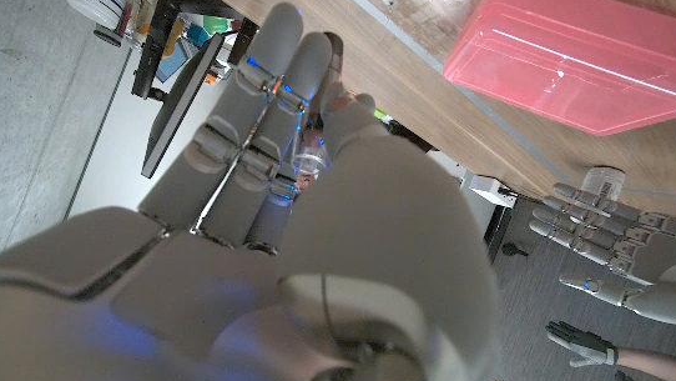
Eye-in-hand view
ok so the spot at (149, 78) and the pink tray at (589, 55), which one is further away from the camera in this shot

The spot at (149, 78).

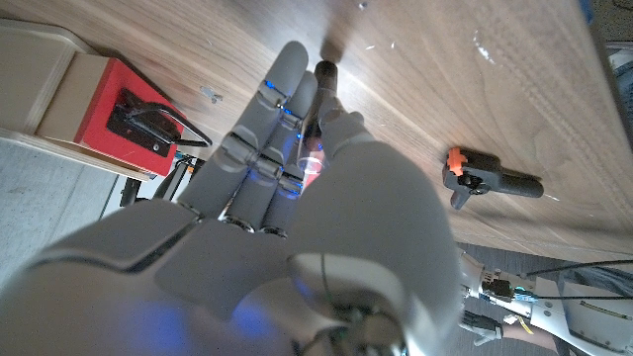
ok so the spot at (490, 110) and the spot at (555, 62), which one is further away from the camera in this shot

The spot at (490, 110).

